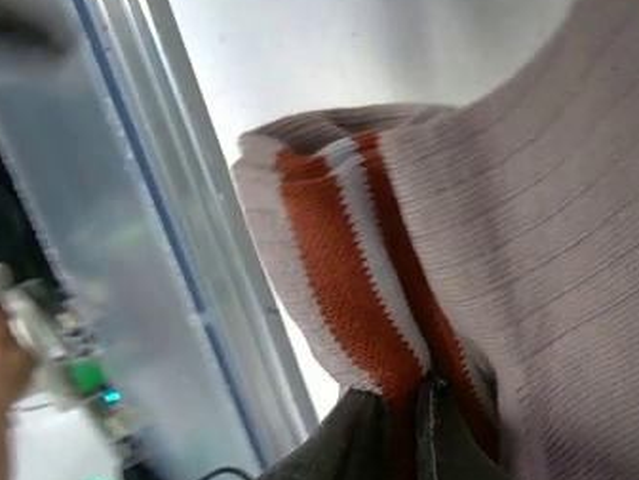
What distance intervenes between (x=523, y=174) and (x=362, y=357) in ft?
0.141

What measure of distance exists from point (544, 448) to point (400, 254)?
0.133ft

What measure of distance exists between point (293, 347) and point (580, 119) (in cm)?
17.0

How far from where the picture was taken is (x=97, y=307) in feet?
2.046

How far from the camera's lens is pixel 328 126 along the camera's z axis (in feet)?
0.450

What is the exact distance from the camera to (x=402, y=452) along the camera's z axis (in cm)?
13.2

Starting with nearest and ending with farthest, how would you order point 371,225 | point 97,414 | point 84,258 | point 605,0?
point 605,0 < point 371,225 < point 84,258 < point 97,414

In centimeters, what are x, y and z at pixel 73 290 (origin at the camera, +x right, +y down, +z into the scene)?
(-22.0, 4.7, 71.2)

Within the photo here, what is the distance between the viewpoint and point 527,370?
11.8 cm

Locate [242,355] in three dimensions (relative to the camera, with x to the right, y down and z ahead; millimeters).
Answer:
(-31, 47, 309)

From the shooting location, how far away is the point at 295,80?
7.18 inches

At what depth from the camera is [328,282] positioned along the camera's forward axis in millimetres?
127

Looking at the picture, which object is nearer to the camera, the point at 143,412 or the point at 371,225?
the point at 371,225

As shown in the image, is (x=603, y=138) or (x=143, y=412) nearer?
(x=603, y=138)

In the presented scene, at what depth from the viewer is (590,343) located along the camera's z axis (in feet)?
0.355

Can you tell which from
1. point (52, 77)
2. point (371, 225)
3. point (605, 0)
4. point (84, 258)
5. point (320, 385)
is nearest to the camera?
point (605, 0)

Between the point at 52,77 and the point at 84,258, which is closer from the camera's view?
the point at 52,77

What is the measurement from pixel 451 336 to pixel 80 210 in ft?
1.361

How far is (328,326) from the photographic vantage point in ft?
0.426

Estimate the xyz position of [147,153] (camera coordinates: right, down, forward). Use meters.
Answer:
(-0.067, -0.033, 0.311)

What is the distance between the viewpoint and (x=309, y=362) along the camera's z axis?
0.246m

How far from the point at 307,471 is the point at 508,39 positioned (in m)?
0.071

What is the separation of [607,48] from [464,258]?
1.54 inches
